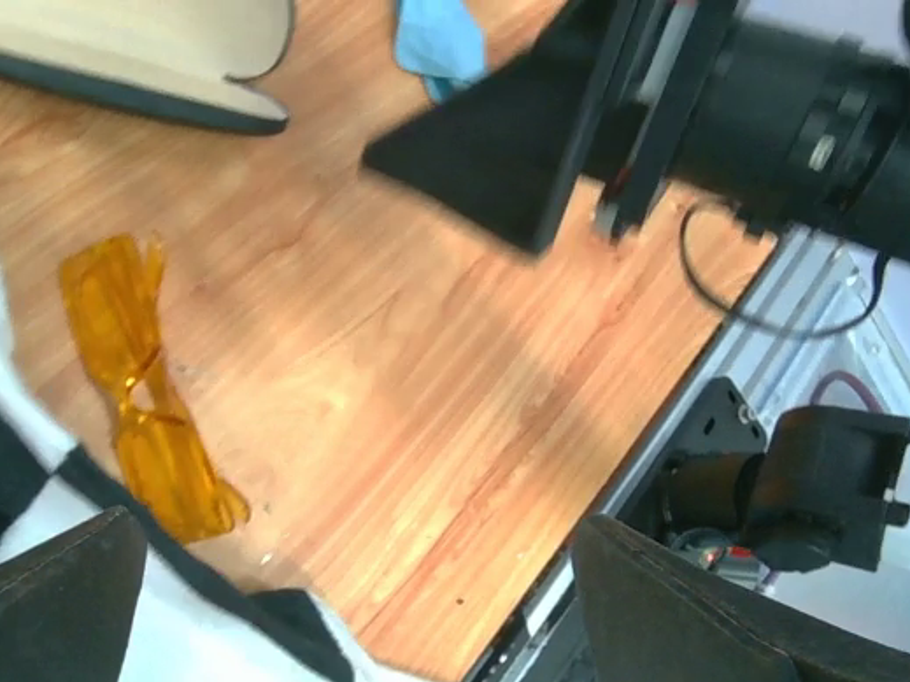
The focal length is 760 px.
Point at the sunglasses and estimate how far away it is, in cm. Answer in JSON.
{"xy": [135, 395], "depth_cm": 35.3}
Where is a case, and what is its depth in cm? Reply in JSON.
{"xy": [109, 44], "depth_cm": 37.1}
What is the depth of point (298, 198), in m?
0.412
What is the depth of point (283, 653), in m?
0.276
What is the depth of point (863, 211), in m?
0.231
